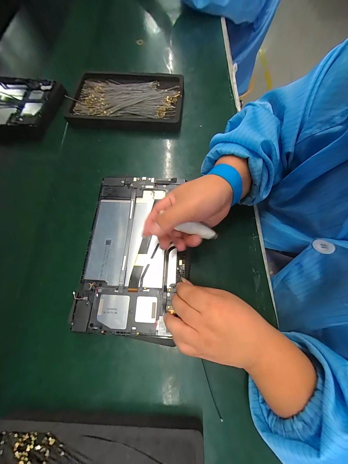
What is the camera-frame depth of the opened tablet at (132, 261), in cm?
25.3
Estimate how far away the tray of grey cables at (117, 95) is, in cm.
39.0
